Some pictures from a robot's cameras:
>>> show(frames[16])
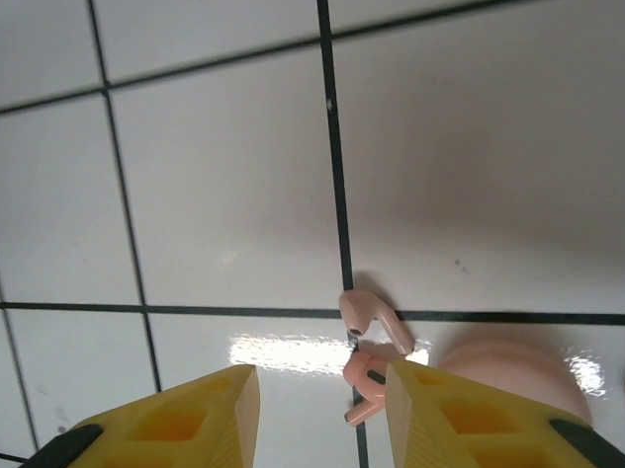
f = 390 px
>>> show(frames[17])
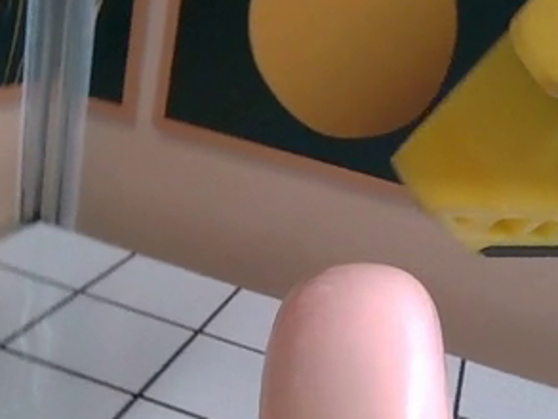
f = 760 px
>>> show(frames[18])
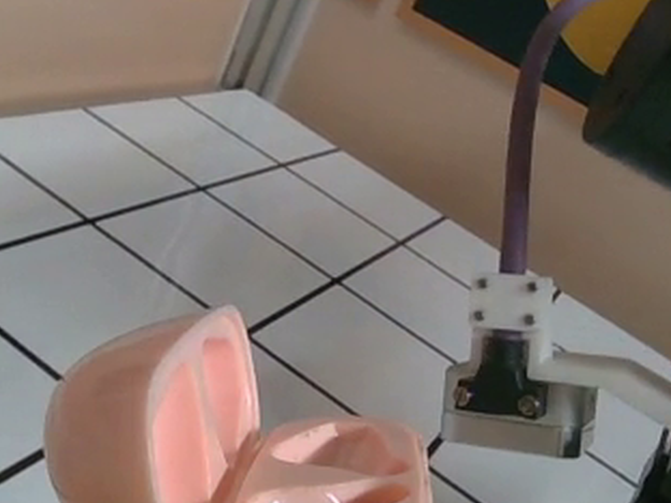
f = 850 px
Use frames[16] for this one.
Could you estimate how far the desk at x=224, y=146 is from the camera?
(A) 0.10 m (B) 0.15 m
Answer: B
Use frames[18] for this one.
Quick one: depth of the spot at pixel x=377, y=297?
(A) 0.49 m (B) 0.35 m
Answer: A
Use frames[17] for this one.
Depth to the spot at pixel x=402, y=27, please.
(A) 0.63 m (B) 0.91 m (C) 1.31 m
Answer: A
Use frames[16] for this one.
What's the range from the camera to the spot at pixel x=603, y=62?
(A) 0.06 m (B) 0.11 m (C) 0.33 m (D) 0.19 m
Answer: B
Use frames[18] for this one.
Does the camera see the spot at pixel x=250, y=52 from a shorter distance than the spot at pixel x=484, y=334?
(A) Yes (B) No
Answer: B
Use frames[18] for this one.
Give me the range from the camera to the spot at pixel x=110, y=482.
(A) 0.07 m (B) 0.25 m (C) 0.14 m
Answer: A
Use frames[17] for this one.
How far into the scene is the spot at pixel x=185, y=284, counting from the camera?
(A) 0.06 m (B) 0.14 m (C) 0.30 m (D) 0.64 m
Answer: D
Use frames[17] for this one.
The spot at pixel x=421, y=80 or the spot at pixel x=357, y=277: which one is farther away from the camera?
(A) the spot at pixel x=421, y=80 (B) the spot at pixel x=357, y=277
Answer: A
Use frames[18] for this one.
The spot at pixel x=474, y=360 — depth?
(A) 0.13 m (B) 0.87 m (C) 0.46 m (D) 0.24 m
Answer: D
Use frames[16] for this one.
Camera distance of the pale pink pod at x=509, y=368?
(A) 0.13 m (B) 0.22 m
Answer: A
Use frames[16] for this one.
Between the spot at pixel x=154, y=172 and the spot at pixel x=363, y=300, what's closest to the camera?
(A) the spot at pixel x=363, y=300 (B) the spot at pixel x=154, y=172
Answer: A
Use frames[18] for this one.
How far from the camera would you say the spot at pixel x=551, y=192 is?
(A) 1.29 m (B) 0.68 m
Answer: B
